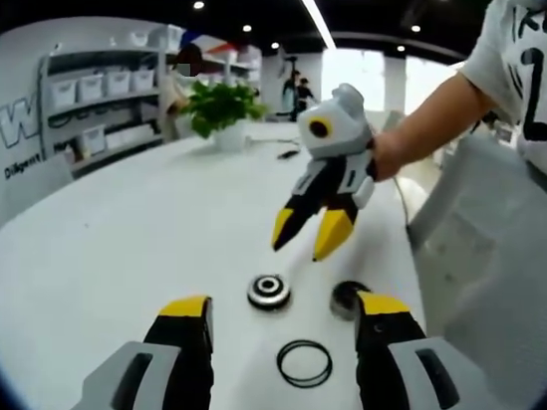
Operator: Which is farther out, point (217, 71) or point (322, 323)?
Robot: Point (217, 71)
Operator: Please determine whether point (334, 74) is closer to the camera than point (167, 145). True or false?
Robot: False
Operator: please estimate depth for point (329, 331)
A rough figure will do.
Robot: 166 millimeters
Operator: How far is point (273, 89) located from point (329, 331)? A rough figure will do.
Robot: 4948 millimeters
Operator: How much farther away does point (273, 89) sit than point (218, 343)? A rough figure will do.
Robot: 4132 millimeters
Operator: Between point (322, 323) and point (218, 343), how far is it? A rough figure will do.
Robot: 98 millimeters
